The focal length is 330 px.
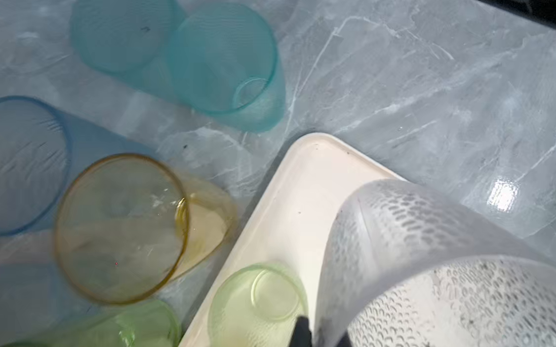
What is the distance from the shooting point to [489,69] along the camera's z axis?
12.27 inches

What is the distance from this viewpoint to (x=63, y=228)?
8.80 inches

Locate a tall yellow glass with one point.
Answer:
(121,225)

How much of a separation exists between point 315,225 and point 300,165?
0.058 meters

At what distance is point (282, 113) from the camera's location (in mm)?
337

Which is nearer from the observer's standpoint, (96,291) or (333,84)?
(96,291)

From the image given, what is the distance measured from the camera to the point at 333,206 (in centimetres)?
32.7

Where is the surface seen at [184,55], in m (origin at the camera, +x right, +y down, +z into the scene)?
(-0.068, -0.083, 0.253)

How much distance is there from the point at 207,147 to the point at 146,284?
0.548ft

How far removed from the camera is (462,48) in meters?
0.318

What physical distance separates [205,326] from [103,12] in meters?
0.272

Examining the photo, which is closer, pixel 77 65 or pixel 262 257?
pixel 262 257

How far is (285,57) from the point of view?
0.352 m

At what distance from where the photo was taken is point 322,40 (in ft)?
1.135

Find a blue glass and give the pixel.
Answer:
(6, 164)

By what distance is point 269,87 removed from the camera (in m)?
0.240

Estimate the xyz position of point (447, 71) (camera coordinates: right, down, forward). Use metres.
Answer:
(0.176, -0.100, 0.320)

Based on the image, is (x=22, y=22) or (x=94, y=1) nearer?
(x=94, y=1)

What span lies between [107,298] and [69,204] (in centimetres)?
5.9

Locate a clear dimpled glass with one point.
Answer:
[473, 318]
